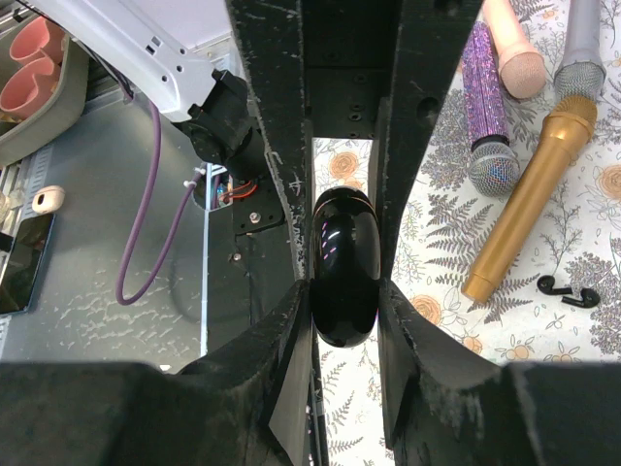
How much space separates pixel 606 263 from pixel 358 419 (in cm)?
27.7

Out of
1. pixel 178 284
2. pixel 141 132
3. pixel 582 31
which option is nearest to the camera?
pixel 582 31

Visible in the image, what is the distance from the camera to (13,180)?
818 millimetres

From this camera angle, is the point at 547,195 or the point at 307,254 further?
the point at 547,195

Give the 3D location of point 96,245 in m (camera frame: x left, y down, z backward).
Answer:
(0.317, 0.018, -0.652)

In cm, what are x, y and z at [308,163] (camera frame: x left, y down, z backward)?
(0.0, -2.4, -14.6)

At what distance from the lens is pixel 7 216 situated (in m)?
0.780

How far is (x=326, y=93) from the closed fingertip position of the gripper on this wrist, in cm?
7.8

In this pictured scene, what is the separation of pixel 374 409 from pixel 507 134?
31.2 centimetres

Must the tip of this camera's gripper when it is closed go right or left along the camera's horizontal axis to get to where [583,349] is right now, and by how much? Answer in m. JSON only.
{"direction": "right", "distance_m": 0.227}

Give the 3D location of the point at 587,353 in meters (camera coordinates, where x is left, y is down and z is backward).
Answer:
(-0.242, 0.106, -0.343)

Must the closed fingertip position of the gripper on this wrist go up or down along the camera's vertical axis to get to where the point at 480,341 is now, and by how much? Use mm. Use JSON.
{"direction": "down", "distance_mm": 82}

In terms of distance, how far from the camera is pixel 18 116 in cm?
80.3

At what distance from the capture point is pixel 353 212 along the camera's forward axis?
5.18 inches

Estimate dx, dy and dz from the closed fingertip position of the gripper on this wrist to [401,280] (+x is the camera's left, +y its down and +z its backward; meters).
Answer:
(-0.084, 0.030, -0.291)

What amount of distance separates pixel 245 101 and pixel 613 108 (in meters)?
0.401

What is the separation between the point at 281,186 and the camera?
15.0 cm

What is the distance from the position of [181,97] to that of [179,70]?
0.026 metres

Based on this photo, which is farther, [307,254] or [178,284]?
[178,284]

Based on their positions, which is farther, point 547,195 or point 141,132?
point 141,132

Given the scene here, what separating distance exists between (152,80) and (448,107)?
1.095ft

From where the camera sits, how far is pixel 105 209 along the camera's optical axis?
2.228ft

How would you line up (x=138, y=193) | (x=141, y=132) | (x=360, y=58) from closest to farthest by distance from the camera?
(x=360, y=58), (x=138, y=193), (x=141, y=132)

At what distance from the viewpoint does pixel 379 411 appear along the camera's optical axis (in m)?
0.394

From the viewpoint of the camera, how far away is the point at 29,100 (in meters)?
0.780

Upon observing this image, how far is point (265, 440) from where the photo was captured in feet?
0.209

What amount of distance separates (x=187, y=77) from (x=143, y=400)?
44.4cm
